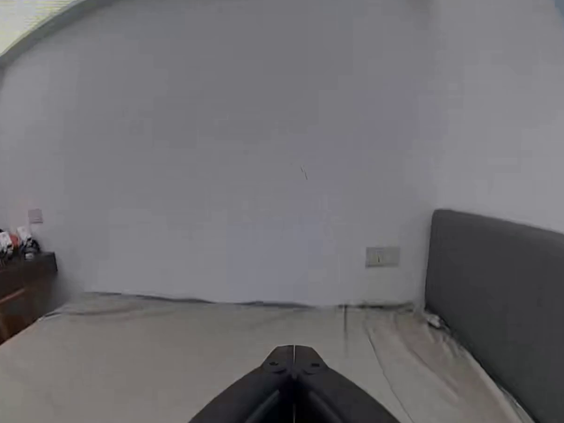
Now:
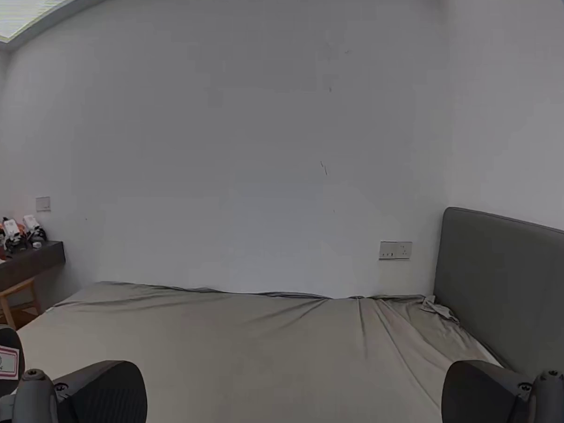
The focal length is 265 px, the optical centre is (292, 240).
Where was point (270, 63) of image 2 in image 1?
[248, 69]
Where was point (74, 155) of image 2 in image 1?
[63, 168]
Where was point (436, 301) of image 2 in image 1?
[426, 309]
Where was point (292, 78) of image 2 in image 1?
[270, 84]
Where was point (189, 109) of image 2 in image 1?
[170, 120]
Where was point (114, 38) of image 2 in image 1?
[98, 51]
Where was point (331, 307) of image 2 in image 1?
[316, 317]
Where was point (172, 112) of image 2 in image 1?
[153, 124]
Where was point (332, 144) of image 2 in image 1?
[313, 149]
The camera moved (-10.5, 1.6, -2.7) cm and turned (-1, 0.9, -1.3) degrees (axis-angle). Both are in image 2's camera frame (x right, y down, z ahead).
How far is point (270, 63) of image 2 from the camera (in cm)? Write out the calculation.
Same point in image 1: (248, 69)
Lens distortion: too large to triangulate
Estimated depth ≈ 111.0 cm
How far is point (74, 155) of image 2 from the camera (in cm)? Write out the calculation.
Same point in image 1: (63, 168)
Lens distortion: too large to triangulate
Estimated depth ≈ 118.1 cm
